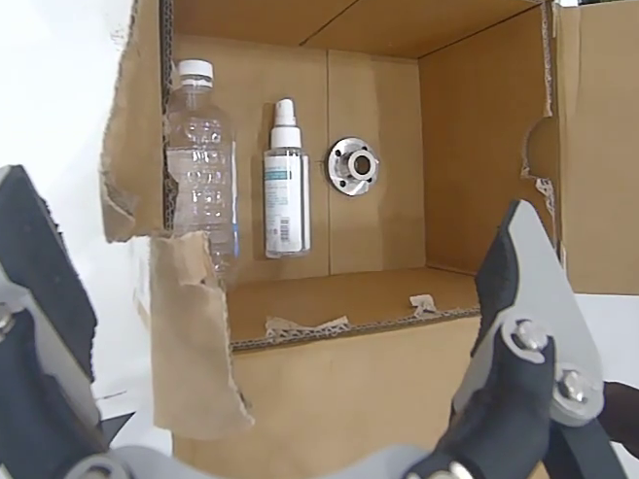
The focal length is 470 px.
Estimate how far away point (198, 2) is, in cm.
34.4
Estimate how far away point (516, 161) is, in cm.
38.7
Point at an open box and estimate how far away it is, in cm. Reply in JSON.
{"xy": [349, 385], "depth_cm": 26.5}
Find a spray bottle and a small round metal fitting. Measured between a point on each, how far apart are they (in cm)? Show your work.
Spray bottle: at (288, 185), depth ~ 40.2 cm
Small round metal fitting: at (355, 164), depth ~ 45.9 cm
Difference across the image ~ 7.1 cm
Depth difference = 45.9 - 40.2 = 5.7 cm
Distance = sqrt(difference across the image**2 + depth difference**2) = sqrt(7.1**2 + 5.7**2) = 9.1 cm
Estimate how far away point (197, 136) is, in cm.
35.6
